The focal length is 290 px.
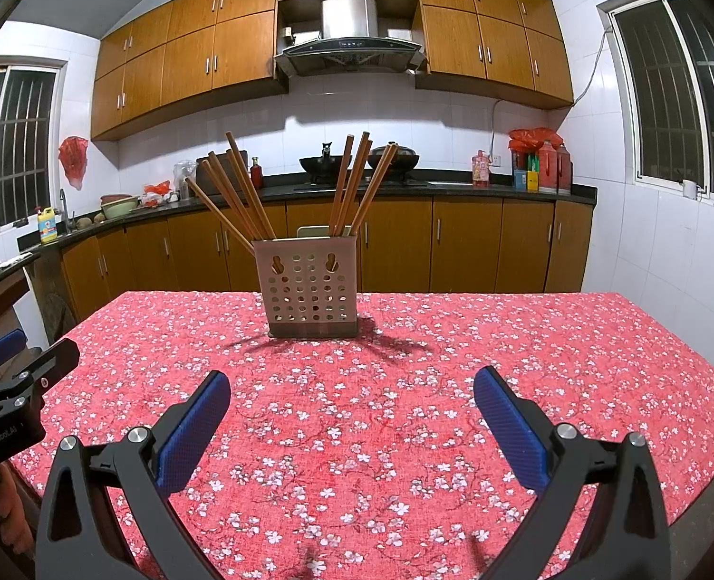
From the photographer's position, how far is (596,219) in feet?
4.542

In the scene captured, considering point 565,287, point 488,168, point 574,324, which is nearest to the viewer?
point 574,324

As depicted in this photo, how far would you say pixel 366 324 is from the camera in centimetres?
43.4

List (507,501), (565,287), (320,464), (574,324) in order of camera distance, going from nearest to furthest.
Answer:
(507,501) < (320,464) < (574,324) < (565,287)

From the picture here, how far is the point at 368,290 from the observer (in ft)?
5.250

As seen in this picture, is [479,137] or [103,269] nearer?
[103,269]

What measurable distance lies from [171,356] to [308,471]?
268 mm

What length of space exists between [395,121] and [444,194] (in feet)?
2.490

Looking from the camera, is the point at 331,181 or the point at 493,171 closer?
the point at 331,181

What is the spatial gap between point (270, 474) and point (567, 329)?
46.5 cm

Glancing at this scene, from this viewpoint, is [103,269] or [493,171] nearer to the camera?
[103,269]

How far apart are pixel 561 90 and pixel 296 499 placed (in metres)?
2.371

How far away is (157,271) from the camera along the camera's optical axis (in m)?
1.535

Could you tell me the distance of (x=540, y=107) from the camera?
62.85 inches

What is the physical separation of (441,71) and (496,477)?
73.06 inches

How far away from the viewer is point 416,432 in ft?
0.798

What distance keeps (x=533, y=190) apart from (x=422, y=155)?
2.613ft

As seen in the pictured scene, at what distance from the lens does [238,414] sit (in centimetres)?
26.1

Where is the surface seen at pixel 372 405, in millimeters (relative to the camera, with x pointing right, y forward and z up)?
(16, 279, -116)

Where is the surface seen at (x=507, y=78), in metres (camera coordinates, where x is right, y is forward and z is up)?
(0.946, 1.292, 1.316)

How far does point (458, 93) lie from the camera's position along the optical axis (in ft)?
5.416

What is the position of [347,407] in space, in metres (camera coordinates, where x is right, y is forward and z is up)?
(-0.009, 0.277, -0.117)

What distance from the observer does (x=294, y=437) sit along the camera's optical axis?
0.783 feet
